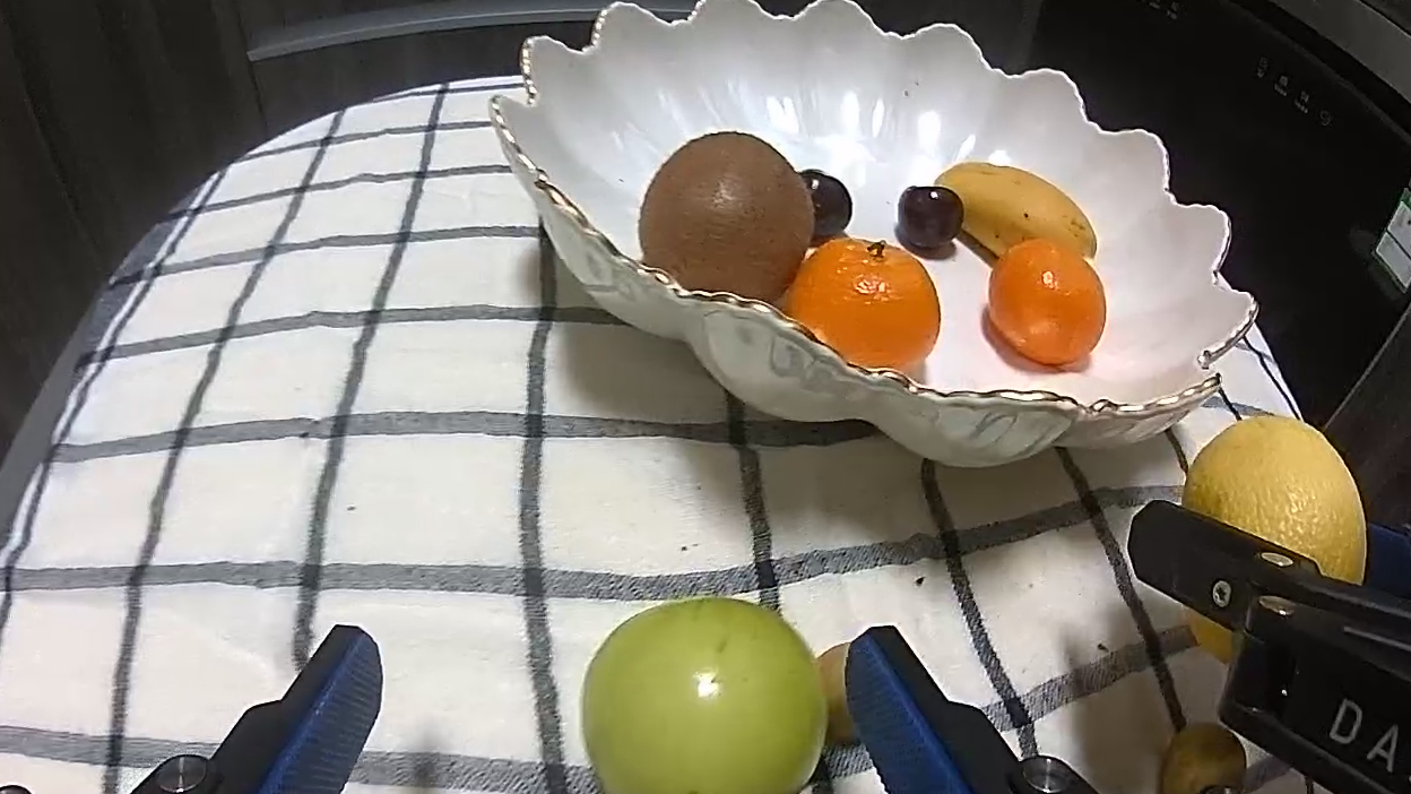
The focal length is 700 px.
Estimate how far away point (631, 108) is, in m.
0.277
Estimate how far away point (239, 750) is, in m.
0.075
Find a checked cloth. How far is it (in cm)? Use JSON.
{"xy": [347, 397], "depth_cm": 21.5}
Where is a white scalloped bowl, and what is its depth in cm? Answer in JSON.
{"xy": [868, 105], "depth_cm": 31.1}
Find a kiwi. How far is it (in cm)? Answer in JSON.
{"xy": [724, 213], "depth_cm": 19.7}
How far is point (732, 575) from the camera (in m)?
0.179
